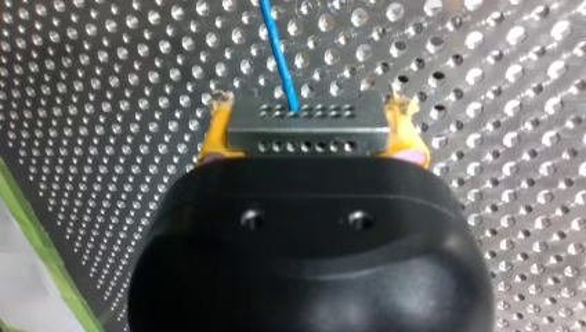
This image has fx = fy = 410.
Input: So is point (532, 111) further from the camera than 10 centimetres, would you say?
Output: Yes.
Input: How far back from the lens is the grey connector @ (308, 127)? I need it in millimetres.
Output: Close to 118 millimetres.
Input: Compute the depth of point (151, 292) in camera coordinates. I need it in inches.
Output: Around 3.0 inches.
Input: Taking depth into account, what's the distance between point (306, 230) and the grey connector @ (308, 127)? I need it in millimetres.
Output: Roughly 48 millimetres in a straight line.
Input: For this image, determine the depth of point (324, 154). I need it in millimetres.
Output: Somewhere near 121 millimetres.
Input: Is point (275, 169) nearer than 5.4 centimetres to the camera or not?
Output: No.
